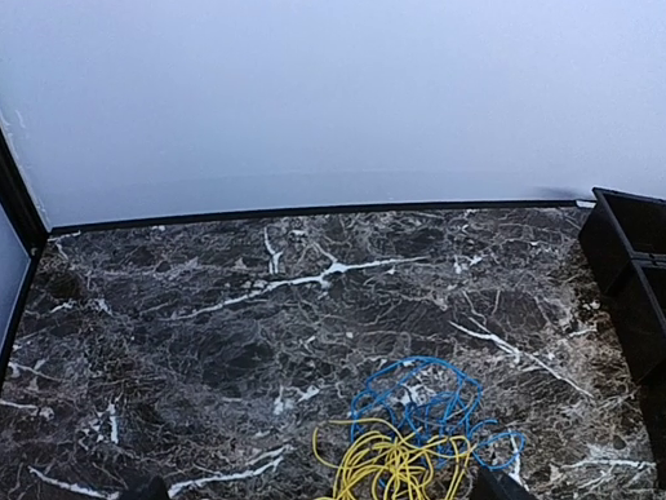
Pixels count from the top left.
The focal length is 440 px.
Operator: Check whether the distance from the camera to the point at (644,25) exceeds 100 centimeters.
Robot: No
Operator: How far away does the point at (205,277) sit from the point where this was shot (centimeters)? Reply in plain English.
Robot: 45 centimeters or so.
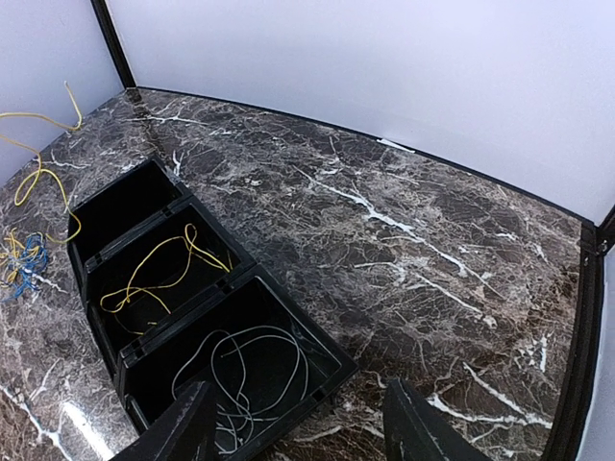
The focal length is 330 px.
Operator: Check whether the distance from the camera to the point at (224,354) exceeds 64 centimeters.
Robot: No
Operator: How far away does the point at (275,115) sit from the point where this was shot (centimeters)? Reply in plain English.
Robot: 57 centimeters or so.
